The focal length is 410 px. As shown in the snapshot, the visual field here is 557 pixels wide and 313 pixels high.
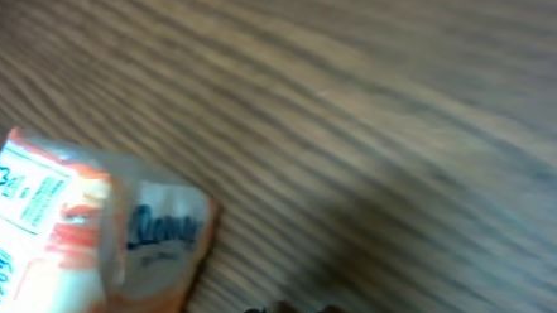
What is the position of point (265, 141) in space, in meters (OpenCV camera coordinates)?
(-0.003, -0.004, 0.117)

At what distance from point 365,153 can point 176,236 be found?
5.3 centimetres

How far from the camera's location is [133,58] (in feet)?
0.451

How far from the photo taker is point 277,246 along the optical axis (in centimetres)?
10.8

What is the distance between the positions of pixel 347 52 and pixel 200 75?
0.045 meters

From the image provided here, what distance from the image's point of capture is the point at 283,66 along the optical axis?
122 mm

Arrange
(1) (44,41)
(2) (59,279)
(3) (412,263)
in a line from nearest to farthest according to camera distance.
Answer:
(2) (59,279) → (3) (412,263) → (1) (44,41)

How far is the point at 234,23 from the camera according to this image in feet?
0.430

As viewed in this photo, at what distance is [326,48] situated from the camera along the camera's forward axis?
120mm

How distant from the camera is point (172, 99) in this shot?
12.9 cm

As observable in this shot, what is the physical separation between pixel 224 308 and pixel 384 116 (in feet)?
0.220

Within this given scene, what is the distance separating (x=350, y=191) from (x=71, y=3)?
121 mm

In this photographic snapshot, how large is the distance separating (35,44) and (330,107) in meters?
0.110

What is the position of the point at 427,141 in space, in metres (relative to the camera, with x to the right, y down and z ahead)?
(0.039, -0.004, 0.105)

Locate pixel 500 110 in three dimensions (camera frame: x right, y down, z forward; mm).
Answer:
(57, -12, 103)

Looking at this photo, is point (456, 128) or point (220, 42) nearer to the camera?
point (456, 128)

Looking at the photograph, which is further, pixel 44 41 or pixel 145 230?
pixel 44 41

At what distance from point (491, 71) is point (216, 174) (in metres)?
0.079

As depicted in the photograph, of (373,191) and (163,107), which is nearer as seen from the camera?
(373,191)

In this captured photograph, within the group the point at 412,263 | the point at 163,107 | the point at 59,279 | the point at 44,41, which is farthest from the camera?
the point at 44,41

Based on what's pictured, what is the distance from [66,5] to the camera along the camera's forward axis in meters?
0.152

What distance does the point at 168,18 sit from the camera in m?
0.138

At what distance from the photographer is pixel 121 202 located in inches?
2.84
